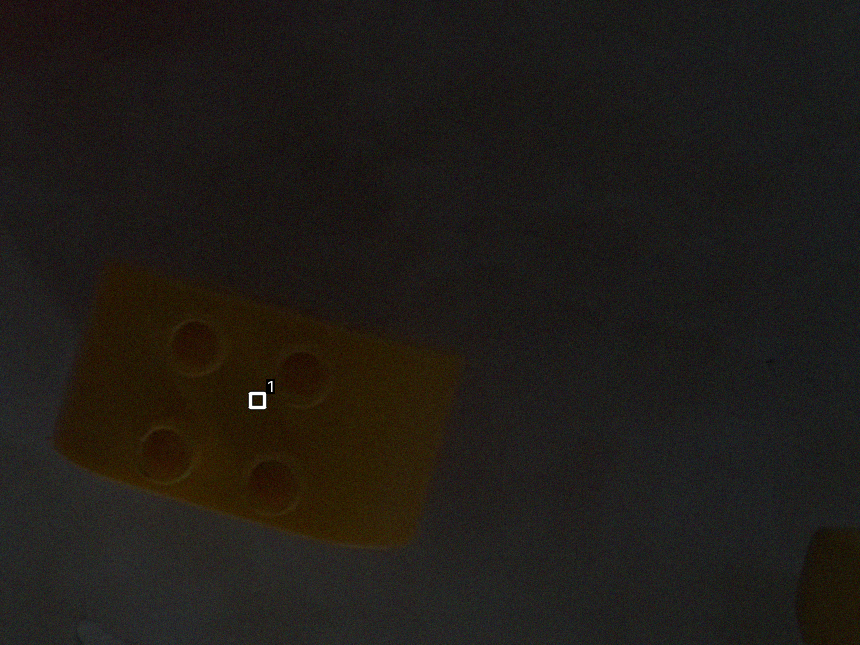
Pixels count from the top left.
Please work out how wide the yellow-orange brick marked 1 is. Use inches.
1.2in.

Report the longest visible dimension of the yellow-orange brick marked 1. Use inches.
2.3in.

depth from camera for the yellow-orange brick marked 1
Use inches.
4.8in.

